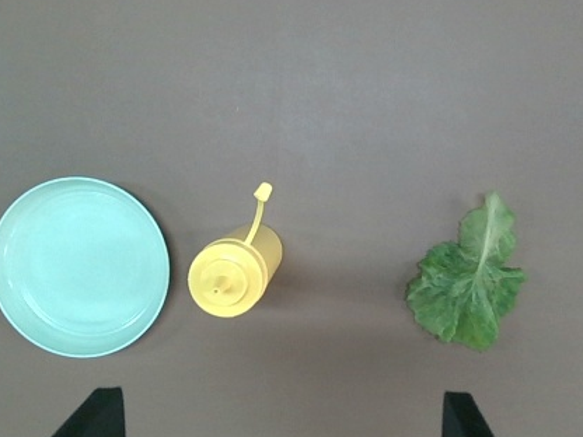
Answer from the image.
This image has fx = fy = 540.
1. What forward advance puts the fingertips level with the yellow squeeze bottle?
I'd say 271 mm.
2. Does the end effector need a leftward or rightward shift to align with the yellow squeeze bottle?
Left, no doubt.
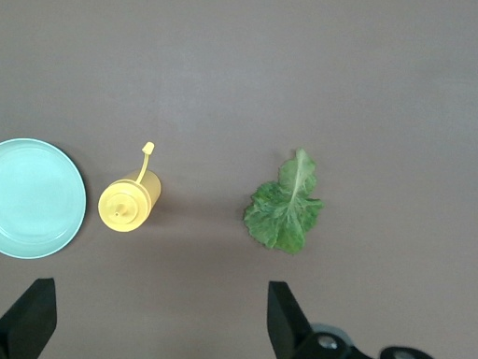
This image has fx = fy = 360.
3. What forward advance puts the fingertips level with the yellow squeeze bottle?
I'd say 267 mm.
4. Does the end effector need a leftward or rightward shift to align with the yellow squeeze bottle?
Left, no doubt.
